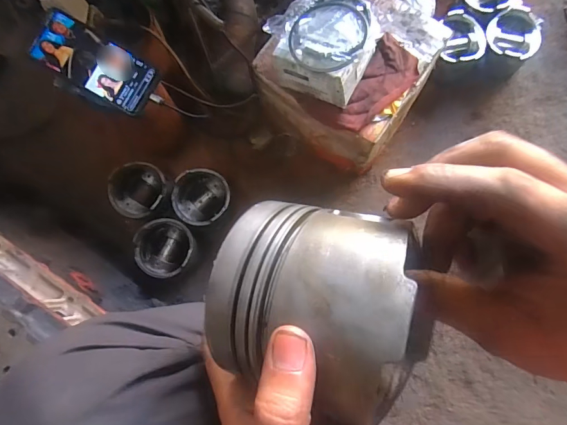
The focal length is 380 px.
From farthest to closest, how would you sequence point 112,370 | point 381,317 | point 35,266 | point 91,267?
point 91,267 > point 35,266 > point 112,370 > point 381,317

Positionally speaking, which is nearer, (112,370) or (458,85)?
(112,370)

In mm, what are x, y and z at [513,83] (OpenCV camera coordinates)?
(438, -246, 731)

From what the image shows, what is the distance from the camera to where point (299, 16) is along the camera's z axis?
503 millimetres

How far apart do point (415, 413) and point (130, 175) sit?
623 millimetres

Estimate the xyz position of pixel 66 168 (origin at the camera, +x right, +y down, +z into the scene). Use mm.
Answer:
(-412, -84, 731)

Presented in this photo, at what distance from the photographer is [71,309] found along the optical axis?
47.5 centimetres

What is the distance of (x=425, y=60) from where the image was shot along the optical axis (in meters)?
0.560

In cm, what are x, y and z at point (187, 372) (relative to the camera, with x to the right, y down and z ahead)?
(-5.5, 9.2, 22.0)

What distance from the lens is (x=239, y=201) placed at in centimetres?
70.6

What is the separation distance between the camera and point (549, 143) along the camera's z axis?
728 mm

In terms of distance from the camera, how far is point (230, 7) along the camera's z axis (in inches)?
24.68

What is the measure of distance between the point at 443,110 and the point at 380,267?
66.5 cm

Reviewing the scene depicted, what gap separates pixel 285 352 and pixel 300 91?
455mm

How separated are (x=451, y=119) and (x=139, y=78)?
1.812ft

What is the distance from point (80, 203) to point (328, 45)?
1.643 ft

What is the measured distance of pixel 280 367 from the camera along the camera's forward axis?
0.462 ft

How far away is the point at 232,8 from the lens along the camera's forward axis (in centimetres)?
62.8

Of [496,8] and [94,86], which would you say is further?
[496,8]

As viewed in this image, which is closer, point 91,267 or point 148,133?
point 91,267

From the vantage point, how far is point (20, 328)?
14.54 inches

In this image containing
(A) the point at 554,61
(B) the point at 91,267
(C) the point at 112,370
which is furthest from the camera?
(A) the point at 554,61

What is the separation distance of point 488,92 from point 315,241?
70.3cm
